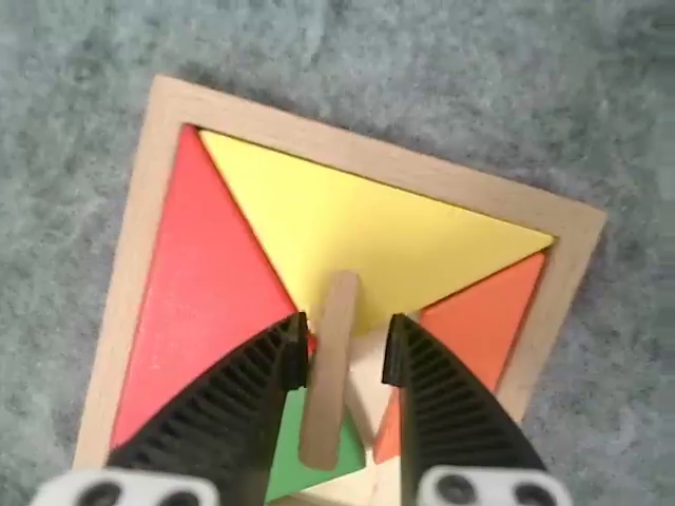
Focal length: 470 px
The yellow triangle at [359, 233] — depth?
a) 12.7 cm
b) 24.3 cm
a)
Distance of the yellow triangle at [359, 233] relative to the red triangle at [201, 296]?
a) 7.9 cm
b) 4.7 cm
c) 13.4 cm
b)
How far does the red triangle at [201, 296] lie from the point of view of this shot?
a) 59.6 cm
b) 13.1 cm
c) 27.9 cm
b)
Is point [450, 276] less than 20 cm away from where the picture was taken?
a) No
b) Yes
b)
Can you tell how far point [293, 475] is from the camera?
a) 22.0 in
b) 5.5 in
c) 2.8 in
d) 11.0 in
b)
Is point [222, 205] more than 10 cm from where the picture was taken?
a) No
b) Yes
b)
